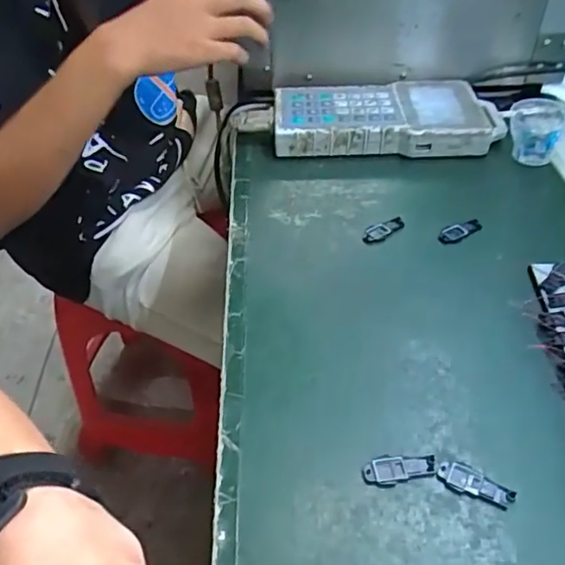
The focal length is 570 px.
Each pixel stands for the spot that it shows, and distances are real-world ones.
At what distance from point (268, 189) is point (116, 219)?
26.3 cm

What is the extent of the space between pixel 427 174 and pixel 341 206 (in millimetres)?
100

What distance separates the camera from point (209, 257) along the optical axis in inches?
27.64

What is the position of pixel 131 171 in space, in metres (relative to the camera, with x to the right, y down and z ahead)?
(-0.187, -0.138, 0.712)

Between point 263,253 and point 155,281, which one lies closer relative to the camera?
point 263,253

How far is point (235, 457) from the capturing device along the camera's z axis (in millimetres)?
328

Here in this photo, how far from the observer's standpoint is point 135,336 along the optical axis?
1.289 meters

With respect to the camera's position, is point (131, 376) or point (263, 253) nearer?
point (263, 253)

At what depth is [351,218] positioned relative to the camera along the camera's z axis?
1.597 feet

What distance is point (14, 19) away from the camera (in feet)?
1.908

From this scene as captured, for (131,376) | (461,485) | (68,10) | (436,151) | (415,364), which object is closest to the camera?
(461,485)

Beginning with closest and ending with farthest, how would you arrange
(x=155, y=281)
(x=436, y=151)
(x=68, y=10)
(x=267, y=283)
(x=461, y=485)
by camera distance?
(x=461, y=485) → (x=267, y=283) → (x=436, y=151) → (x=68, y=10) → (x=155, y=281)

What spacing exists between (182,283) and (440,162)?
0.326 metres

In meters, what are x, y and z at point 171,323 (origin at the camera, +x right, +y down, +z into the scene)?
(-0.136, 0.050, 0.703)

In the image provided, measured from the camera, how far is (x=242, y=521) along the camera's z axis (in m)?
0.304

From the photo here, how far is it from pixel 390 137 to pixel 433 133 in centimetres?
4.0

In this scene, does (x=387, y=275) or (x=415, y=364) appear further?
(x=387, y=275)

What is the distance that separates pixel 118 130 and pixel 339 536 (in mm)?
570

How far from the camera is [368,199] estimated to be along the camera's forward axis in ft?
1.639

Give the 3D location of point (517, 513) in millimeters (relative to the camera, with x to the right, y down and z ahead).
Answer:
(123, 121, 302)

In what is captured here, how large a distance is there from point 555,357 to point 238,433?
207 millimetres

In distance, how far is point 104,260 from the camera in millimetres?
686

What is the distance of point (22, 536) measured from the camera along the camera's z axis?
199mm
